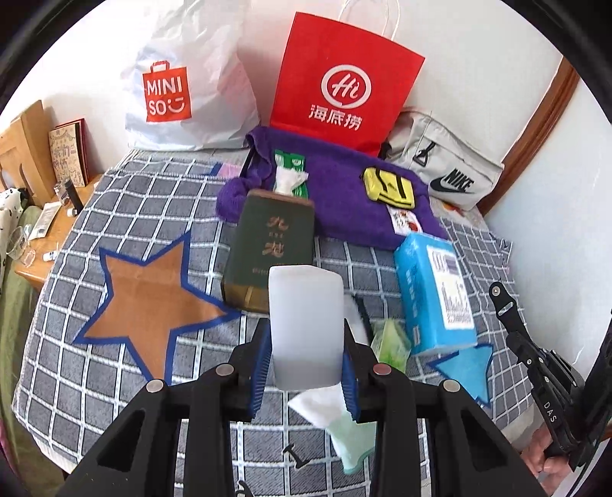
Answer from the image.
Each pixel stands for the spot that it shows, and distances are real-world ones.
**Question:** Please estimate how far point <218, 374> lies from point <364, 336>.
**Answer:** 19.9 centimetres.

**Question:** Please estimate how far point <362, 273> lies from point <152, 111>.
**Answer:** 40.5 centimetres.

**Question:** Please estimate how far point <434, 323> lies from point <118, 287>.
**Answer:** 35.8 centimetres.

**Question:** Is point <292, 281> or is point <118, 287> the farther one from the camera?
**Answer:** Point <118, 287>.

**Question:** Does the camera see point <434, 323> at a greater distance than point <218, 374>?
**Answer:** Yes.

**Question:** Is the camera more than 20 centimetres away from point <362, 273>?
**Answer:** Yes.

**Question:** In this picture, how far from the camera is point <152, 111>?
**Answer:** 24.9 centimetres.

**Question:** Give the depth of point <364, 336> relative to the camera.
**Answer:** 24.1 centimetres.

